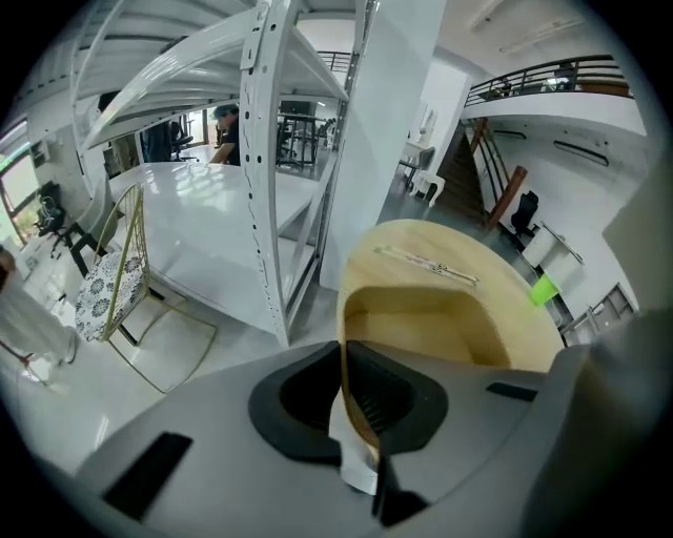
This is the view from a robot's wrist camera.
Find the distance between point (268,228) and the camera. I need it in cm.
28.6 centimeters, roughly.

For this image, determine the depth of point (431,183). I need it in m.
About 2.061 meters.

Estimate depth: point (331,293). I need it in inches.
I'd estimate 39.7 inches.

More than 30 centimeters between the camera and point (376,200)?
Yep

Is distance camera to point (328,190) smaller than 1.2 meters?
Yep

